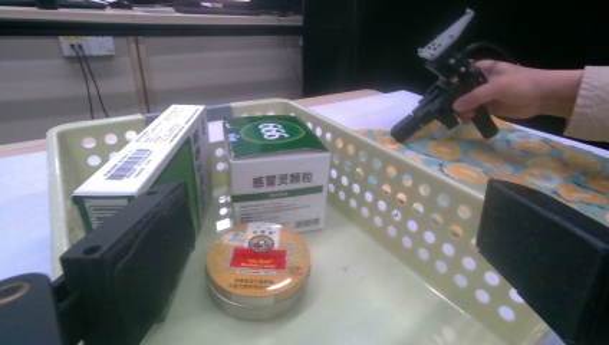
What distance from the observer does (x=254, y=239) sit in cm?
22.6

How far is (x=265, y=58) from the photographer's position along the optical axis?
174.4 centimetres

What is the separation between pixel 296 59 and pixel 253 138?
1.761 m

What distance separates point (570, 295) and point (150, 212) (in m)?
0.094

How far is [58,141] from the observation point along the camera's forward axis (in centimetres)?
21.3

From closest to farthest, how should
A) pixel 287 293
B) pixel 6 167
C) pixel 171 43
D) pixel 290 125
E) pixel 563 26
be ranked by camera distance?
pixel 287 293 → pixel 290 125 → pixel 6 167 → pixel 563 26 → pixel 171 43

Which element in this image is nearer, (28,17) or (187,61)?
(28,17)

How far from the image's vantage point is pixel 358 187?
275 mm

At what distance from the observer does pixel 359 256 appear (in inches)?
9.88

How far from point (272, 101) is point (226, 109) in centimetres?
5.3

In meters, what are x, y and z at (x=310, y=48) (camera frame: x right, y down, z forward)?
(0.032, -0.653, 1.632)

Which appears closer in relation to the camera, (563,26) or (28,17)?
(563,26)

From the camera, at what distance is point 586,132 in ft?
1.221

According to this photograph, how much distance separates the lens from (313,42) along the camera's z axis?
161.6cm

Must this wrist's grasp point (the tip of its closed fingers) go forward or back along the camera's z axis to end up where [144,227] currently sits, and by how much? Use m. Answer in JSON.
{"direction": "back", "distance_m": 0.043}

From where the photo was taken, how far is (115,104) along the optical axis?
135.0 centimetres

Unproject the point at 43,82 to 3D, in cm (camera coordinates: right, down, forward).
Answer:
(-98.7, -34.1, 116.9)

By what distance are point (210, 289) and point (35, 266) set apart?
0.134 meters

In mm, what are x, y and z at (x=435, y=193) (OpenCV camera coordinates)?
(89, 14, 211)

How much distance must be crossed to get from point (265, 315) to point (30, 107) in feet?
4.756

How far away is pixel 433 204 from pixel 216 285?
0.153 meters

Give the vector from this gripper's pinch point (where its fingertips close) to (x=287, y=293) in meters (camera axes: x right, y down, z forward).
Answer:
(-0.020, 0.068, 0.080)

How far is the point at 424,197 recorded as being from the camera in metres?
0.219

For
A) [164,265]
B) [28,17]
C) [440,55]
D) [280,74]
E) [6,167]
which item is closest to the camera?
[164,265]

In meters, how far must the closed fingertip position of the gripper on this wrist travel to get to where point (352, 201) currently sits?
0.172

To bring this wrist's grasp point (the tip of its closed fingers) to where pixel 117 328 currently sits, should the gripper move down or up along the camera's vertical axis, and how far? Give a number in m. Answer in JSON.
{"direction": "down", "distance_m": 0.023}

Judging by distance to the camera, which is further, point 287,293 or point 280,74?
point 280,74
